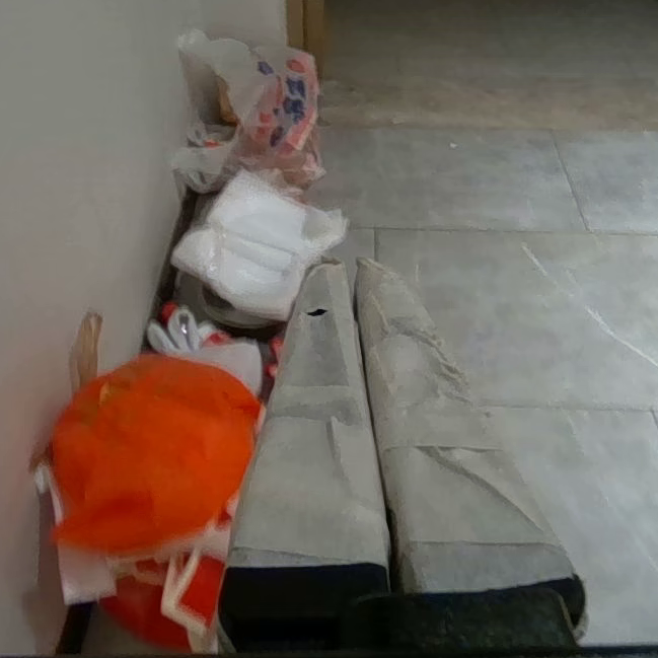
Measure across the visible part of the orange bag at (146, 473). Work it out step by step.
Actual span: about 20.2 cm
Edge pixels: (130, 554), (170, 357)
Span in pixels = sqrt((170 - 130)^2 + (554 - 357)^2) = 201 px
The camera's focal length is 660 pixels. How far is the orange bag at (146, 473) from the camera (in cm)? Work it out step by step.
Depth = focal length * actual span / span in pixels = 660 * 20.2 / 201 = 66.3 cm
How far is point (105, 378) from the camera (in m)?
0.678
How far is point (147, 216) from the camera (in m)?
1.052
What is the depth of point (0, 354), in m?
0.599
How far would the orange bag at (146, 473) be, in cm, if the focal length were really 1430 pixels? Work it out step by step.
Depth = focal length * actual span / span in pixels = 1430 * 20.2 / 201 = 143.7 cm
